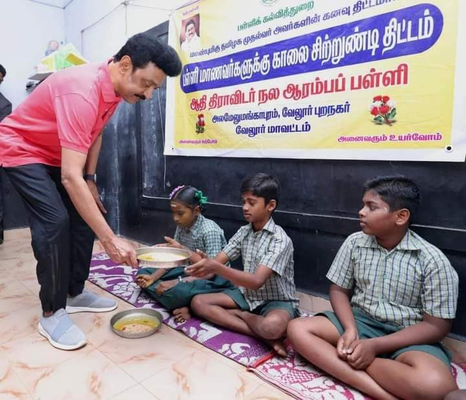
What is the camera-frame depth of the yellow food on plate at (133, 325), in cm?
179.2
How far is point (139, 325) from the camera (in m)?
1.80
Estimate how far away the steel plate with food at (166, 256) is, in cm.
163.5
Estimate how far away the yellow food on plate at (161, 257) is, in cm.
163.7
